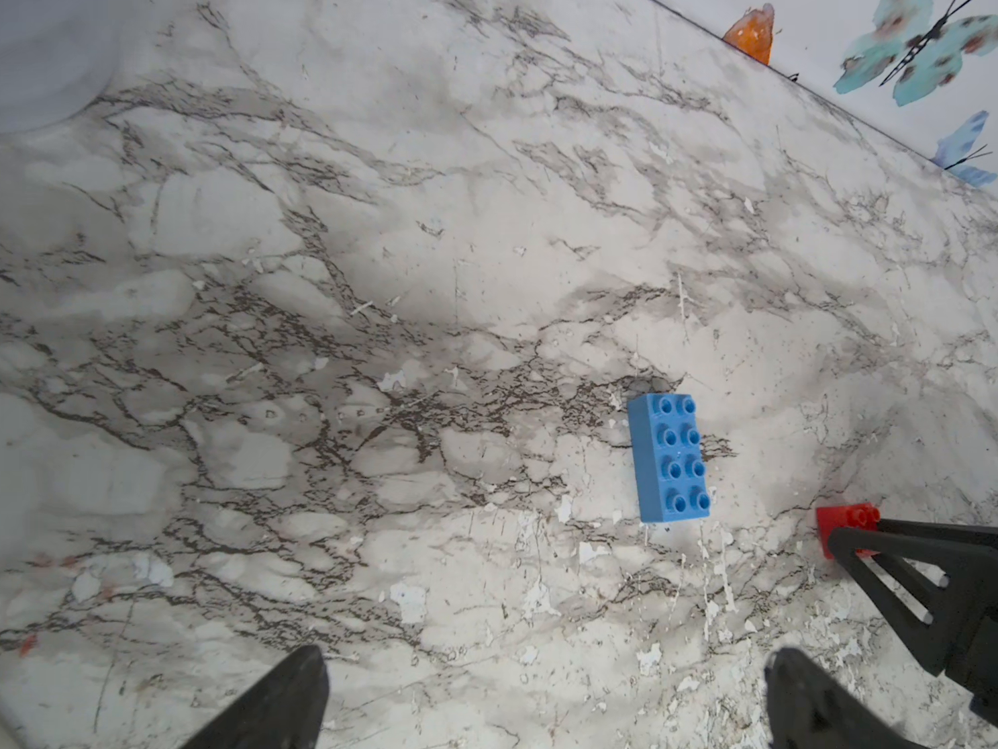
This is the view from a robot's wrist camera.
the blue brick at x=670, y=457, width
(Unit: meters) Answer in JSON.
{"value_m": 0.036}
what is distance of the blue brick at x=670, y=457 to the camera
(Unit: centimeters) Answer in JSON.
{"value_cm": 24.0}
